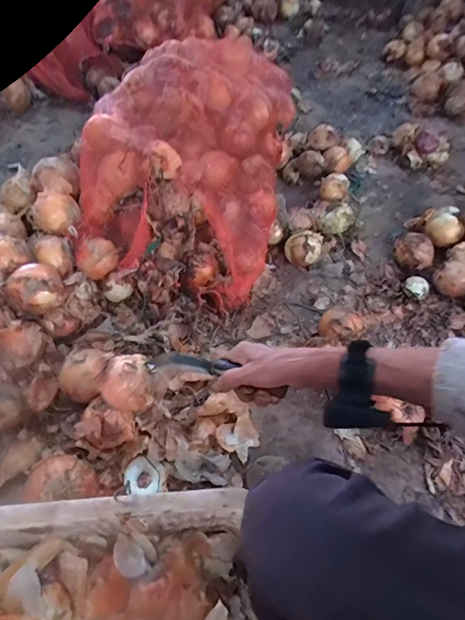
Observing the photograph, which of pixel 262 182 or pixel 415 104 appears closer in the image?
pixel 262 182

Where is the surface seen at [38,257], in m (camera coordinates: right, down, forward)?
(-0.386, -0.105, 0.791)

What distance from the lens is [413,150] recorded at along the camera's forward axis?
4.028ft

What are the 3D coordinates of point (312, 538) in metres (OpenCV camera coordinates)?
(0.059, 0.168, 0.293)

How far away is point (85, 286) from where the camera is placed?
2.706ft

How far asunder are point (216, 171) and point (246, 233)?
152 mm

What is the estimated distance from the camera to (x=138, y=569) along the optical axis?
536 mm

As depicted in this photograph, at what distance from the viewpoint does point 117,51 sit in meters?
1.30

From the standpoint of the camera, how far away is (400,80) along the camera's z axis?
1.71m

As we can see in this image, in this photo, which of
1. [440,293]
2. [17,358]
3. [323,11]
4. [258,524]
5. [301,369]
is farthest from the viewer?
[323,11]

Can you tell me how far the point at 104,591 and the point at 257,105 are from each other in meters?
0.95

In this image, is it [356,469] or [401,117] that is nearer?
[356,469]

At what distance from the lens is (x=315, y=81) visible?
1.53 meters

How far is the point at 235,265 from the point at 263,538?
602 millimetres

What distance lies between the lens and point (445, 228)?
40.19 inches

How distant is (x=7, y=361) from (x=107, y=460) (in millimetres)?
251

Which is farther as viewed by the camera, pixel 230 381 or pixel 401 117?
pixel 401 117

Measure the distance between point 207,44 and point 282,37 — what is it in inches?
33.88

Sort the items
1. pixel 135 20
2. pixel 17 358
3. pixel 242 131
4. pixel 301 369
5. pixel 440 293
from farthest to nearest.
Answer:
1. pixel 135 20
2. pixel 440 293
3. pixel 242 131
4. pixel 17 358
5. pixel 301 369

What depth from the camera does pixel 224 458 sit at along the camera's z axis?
2.345ft

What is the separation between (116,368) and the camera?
0.52 meters

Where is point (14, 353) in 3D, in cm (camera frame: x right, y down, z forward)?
(-39.0, 7.8, 71.1)

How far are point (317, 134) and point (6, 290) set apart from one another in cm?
94.6
